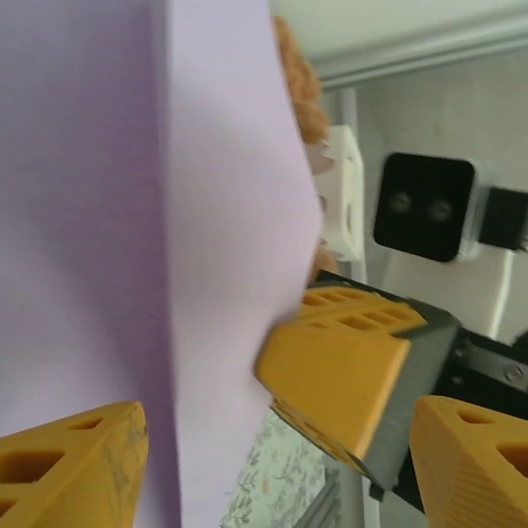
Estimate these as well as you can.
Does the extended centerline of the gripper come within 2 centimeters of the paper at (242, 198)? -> No
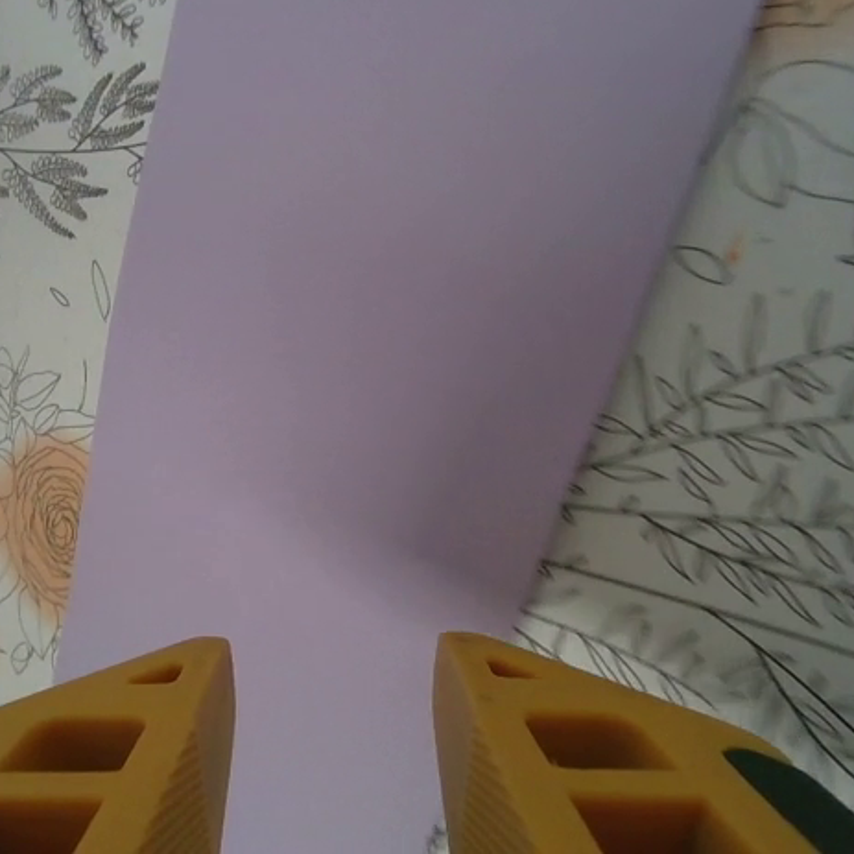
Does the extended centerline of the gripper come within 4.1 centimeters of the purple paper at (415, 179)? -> No
